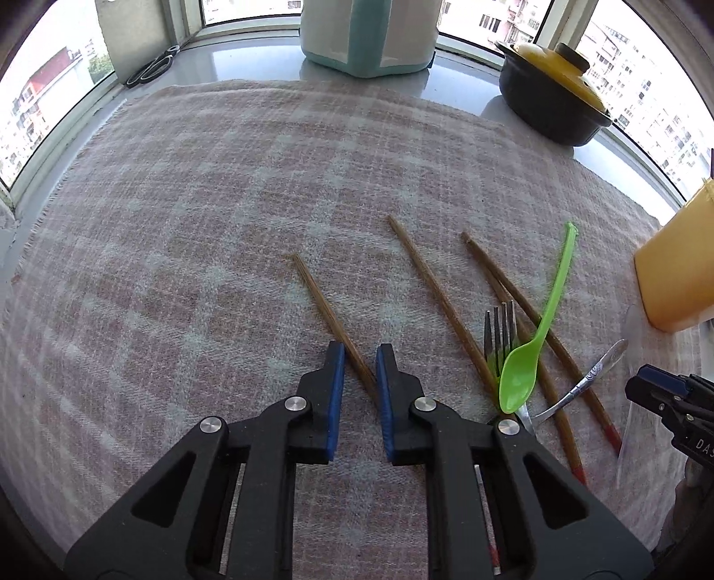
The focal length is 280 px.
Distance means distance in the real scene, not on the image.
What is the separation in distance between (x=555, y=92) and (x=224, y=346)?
1.202 ft

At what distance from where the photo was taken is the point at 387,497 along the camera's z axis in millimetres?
99

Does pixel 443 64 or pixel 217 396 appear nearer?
pixel 217 396

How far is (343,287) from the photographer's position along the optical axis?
0.14 metres

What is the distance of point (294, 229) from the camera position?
15.0 cm

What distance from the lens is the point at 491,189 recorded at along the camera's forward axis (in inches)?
7.14

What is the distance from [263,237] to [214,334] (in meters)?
0.06

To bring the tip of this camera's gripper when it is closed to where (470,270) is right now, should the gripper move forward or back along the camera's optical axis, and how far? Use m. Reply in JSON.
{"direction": "forward", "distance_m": 0.020}

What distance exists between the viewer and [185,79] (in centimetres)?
23.9

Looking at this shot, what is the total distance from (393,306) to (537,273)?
0.345ft

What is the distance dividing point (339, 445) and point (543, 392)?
0.12 meters

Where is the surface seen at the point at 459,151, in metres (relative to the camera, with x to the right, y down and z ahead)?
(0.083, -0.106, 0.195)

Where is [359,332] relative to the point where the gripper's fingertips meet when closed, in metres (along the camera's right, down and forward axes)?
(0.001, -0.010, 0.000)

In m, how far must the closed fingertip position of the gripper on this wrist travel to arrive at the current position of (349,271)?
0.04

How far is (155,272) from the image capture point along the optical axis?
0.13 m

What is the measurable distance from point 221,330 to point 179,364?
0.100 feet

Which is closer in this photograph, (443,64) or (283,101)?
(283,101)

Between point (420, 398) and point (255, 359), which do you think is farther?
point (255, 359)

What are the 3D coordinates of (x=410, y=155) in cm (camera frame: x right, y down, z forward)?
(3.8, -9.3, 18.5)

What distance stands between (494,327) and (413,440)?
3.46 inches

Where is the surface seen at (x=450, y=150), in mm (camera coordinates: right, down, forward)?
(75, -105, 194)

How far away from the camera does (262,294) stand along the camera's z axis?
0.13 meters

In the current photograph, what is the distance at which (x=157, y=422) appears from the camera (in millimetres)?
99

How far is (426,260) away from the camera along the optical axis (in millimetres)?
151

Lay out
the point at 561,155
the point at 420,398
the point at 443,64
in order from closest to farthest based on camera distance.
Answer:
1. the point at 420,398
2. the point at 561,155
3. the point at 443,64

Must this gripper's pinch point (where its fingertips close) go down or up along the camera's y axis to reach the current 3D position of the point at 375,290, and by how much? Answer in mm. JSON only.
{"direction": "up", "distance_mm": 30}

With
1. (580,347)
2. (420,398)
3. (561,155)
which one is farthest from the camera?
(561,155)
